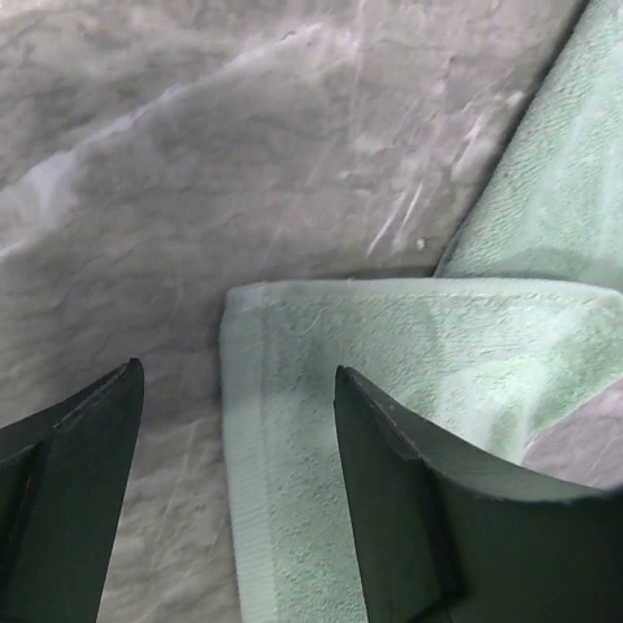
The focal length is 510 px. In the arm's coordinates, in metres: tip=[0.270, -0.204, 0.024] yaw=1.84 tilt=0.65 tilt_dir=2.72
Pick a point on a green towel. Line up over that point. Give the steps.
Green towel: at (493, 357)
Spot straight below the gripper: (218, 354)
Offset right in the picture ~ 0.114 m
Offset up in the picture ~ -0.020 m
Picture right, in the arm's axes = (cos(yaw), sin(yaw)) = (cos(1.84), sin(1.84)) = (-0.266, 0.964)
Picture up, in the arm's axes = (-sin(yaw), cos(yaw)) = (-0.964, -0.266)
Move = offset right * picture right + offset up * picture up = 0.114 * (-0.266, 0.964) + (-0.020) * (-0.964, -0.266) = (-0.011, 0.115) m
New position = tip + move = (0.270, -0.204) + (-0.011, 0.115) = (0.259, -0.089) m
Distance to move = sqrt((-0.011)**2 + 0.115**2) = 0.116 m
Lined up to begin with (within 0.02 m)? 0.116 >= 0.02, so no
